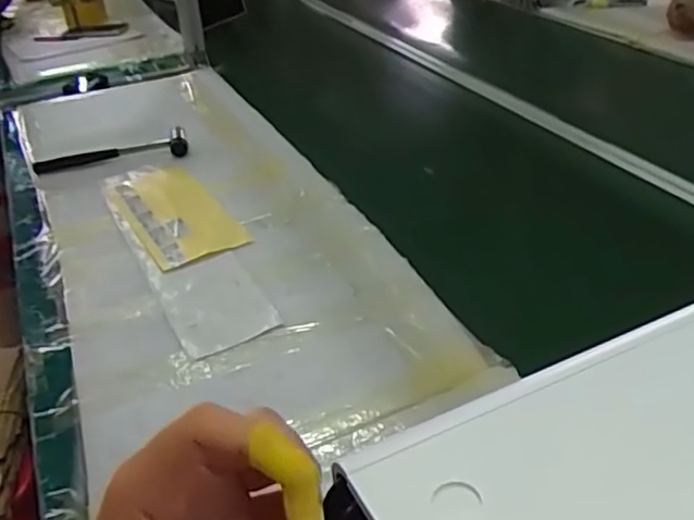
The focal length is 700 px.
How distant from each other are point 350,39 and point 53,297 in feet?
3.928

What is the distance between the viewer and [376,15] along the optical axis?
96.53 inches

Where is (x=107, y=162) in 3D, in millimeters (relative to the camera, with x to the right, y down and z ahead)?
(-392, -159, 1135)

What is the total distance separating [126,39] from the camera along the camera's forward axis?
1.746 meters

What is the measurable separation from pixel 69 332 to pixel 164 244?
18.0cm

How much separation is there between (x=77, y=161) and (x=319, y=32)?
91.4 cm

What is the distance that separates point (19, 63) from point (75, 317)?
111.3 centimetres

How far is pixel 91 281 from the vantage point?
0.858m

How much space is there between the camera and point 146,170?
1.099m

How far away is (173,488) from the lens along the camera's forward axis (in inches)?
9.92

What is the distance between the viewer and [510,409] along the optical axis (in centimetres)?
16.5

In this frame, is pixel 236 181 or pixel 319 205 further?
pixel 236 181

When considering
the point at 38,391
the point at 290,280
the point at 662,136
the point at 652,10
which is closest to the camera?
the point at 38,391

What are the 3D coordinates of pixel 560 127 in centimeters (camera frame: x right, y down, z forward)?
(38.9, -24.1, 126.6)

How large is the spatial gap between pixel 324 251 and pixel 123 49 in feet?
3.746

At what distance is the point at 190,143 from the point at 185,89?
13.49 inches

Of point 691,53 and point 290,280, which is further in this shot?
point 691,53

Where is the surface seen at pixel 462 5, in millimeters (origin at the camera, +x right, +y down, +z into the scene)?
(357, -782, 2140)

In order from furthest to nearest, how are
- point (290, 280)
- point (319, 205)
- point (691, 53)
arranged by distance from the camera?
point (691, 53) → point (319, 205) → point (290, 280)

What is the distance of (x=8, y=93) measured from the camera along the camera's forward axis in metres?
1.462

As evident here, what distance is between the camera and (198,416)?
0.242 meters

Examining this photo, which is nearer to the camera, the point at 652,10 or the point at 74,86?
the point at 74,86

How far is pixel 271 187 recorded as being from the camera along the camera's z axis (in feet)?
3.323
